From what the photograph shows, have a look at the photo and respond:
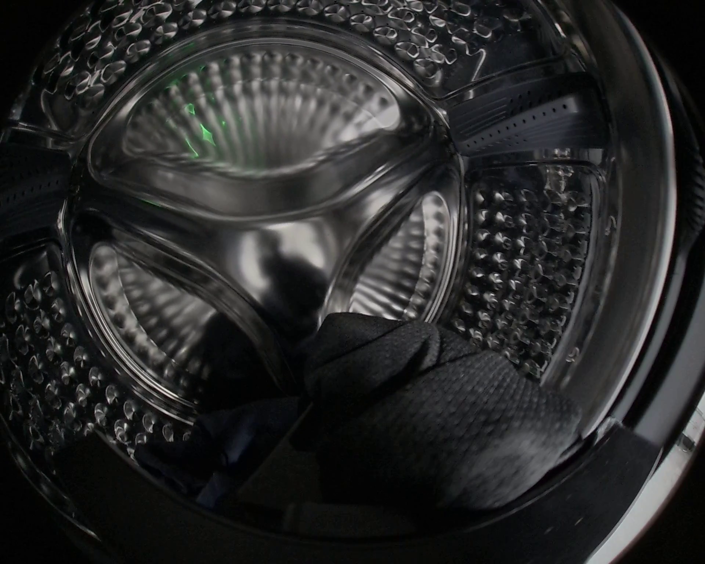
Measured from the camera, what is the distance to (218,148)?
0.112 m

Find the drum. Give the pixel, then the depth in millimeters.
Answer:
[257,146], 121 millimeters

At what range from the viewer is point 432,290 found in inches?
11.62

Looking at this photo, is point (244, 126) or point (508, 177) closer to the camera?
point (244, 126)

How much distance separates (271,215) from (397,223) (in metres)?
0.126

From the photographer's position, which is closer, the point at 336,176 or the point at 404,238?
the point at 336,176

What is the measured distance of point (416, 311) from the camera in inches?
11.80

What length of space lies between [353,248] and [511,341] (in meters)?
0.224

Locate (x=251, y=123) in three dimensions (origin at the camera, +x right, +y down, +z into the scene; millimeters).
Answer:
(-81, -127, 113)

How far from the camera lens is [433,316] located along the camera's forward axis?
0.300 meters

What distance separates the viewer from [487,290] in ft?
0.736

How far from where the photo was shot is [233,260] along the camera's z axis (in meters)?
0.142

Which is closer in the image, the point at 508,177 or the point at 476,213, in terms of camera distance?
the point at 508,177

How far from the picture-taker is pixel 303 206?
0.475 ft

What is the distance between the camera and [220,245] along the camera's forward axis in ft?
0.441

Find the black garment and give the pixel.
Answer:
[440, 412]

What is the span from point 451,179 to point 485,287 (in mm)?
152

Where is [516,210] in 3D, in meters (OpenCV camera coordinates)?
(0.189, -0.082, 0.169)

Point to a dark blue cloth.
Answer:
(219,440)

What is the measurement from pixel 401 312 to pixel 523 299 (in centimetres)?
16.9
